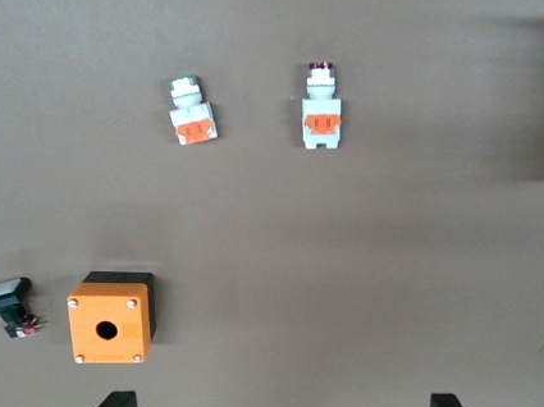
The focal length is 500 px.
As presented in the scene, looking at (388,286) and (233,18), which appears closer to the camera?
(233,18)

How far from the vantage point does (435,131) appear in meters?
0.53

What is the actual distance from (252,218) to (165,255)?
105mm

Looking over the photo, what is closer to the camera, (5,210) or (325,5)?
(325,5)

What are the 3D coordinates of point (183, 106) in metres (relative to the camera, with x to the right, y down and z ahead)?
(-0.084, -0.092, 0.493)

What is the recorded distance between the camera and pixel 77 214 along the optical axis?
54.6 cm

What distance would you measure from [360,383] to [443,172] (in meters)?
0.28

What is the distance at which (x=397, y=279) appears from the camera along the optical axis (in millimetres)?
569

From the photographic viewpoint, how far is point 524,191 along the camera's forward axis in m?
0.54

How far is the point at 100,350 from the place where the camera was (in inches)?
20.46

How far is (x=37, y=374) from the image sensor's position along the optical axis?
0.59 meters

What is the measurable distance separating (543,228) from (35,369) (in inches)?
24.40

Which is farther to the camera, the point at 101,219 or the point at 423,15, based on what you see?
the point at 101,219

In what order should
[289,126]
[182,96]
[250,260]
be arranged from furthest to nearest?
[250,260], [289,126], [182,96]

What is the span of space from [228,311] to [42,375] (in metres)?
0.23

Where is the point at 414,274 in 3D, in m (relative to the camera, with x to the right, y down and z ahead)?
(0.167, 0.083, 0.568)

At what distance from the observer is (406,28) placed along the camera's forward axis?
49.9 centimetres

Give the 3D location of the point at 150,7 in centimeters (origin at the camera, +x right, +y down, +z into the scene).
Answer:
(-11.4, -18.6, 49.3)

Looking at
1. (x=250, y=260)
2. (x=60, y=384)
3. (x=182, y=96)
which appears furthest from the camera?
(x=60, y=384)

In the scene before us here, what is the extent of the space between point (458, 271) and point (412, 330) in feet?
0.30

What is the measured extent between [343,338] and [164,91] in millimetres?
344

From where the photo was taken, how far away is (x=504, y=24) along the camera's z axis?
1.634 feet

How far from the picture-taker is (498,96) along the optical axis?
516 millimetres
